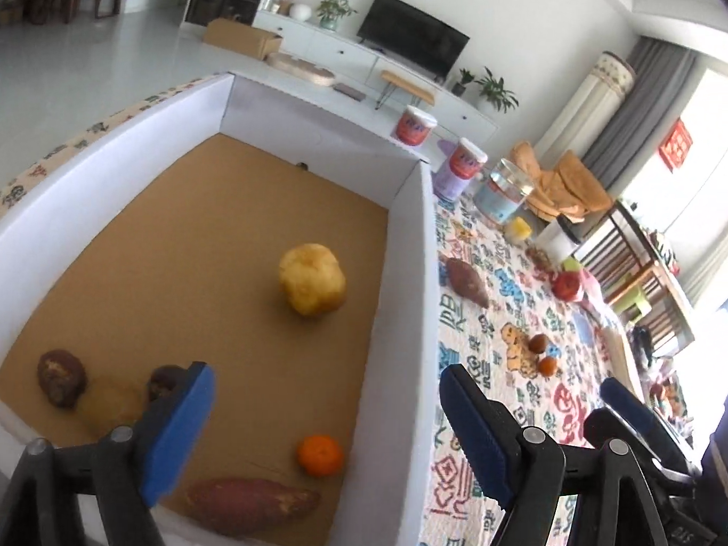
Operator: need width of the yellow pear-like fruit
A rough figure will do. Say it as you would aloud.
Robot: Fifty-five millimetres
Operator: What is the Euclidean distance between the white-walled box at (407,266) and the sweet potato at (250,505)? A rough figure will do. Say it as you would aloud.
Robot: Two hundred forty-four millimetres
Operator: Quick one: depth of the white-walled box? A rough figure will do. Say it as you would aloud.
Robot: Three hundred nine millimetres
